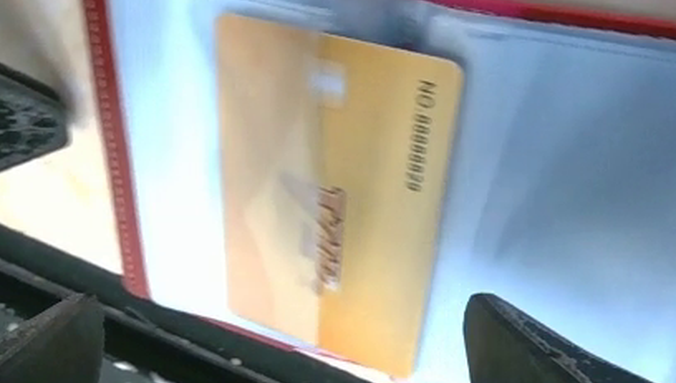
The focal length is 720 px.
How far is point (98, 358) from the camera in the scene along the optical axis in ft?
0.457

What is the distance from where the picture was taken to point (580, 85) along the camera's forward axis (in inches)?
5.25

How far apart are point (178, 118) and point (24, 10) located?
0.054m

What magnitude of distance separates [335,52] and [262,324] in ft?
0.264

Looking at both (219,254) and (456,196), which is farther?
(219,254)

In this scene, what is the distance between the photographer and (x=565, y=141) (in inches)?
5.46

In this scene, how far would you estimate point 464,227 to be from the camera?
157 mm

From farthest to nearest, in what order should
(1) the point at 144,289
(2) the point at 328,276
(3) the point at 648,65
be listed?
(1) the point at 144,289 → (2) the point at 328,276 → (3) the point at 648,65

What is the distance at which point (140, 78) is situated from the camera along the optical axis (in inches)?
6.64

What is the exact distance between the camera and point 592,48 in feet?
0.427

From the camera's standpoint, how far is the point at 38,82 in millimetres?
185

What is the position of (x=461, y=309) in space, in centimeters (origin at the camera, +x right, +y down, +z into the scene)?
(2.9, 2.8, 16.8)

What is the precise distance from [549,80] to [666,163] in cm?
2.6

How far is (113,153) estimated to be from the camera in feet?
0.616

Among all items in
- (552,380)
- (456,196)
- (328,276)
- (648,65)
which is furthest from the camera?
(328,276)

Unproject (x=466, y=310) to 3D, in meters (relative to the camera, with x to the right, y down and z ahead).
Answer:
(0.027, 0.026, 0.156)

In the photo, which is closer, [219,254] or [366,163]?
[366,163]

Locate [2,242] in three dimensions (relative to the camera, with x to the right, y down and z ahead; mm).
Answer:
(-118, 18, 245)

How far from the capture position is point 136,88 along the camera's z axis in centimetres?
17.1

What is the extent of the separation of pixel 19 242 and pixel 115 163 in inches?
3.04

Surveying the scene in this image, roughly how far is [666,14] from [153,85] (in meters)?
0.109
